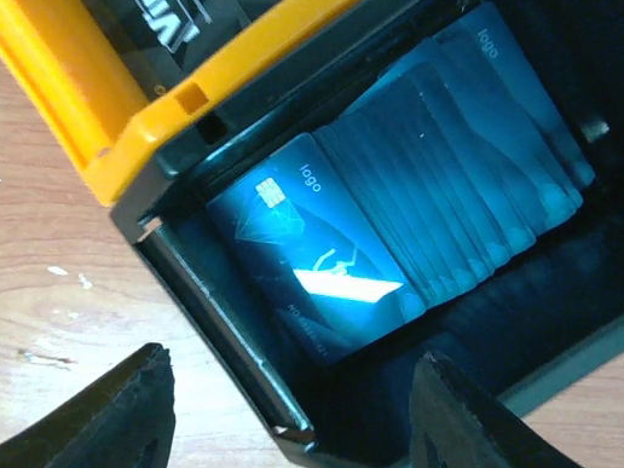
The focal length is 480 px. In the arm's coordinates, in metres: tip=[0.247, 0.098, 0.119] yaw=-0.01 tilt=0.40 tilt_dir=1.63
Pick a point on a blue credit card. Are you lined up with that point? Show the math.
Blue credit card: pixel (289, 220)
Going straight down, the gripper lands at: (305, 266)
Error right in the picture ≈ -0.006 m
Error up in the picture ≈ 0.019 m
Picture right, in the arm's axes = (cos(yaw), sin(yaw)) = (cos(-0.01), sin(-0.01)) = (1.000, -0.010)
Picture up, in the arm's axes = (-sin(yaw), cos(yaw)) = (0.010, 1.000)
Move = error right × picture right + error up × picture up = -0.006 × (1.000, -0.010) + 0.019 × (0.010, 1.000) = (-0.006, 0.019) m
Target = tip + move = (0.247, 0.098) + (-0.006, 0.019) = (0.241, 0.117) m
Distance to move = √((-0.006)² + 0.019²) = 0.01992 m
Lined up (within 0.02 m)? 0.01992 < 0.02, so yes
